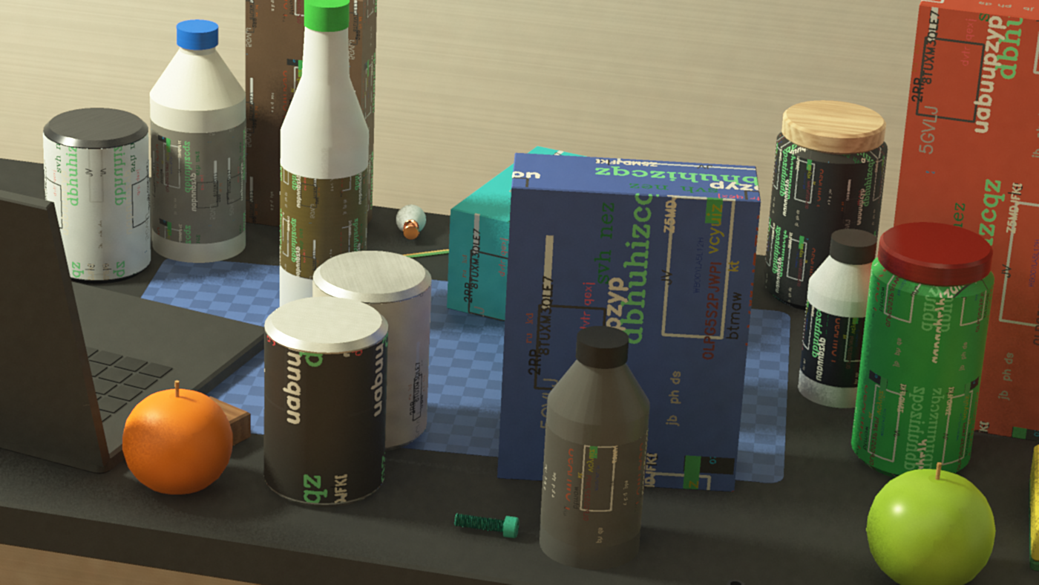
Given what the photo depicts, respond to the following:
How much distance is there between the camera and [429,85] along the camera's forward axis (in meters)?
2.119

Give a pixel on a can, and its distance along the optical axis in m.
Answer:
(325, 401), 1.474 m

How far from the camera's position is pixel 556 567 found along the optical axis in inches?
57.32

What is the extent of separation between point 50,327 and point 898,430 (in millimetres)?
525

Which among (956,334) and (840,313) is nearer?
(956,334)

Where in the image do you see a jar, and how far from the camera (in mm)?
[922,348], 1529 mm

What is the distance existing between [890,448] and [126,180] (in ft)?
1.887

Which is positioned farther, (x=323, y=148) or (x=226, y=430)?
(x=323, y=148)

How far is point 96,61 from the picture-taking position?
217.8 cm

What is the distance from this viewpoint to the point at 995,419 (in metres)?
1.631

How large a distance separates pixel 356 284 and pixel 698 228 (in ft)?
0.719

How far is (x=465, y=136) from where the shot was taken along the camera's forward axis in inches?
83.90

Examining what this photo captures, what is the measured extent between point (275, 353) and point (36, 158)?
822 millimetres

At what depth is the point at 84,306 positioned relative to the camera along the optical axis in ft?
5.651

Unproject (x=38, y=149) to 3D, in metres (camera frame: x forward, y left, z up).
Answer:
(2.225, 0.429, 0.128)

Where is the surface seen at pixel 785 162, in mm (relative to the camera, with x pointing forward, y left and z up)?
(1768, -189, 92)

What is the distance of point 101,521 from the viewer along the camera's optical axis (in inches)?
58.44

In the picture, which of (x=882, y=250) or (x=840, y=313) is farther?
(x=840, y=313)

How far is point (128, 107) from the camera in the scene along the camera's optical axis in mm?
2189
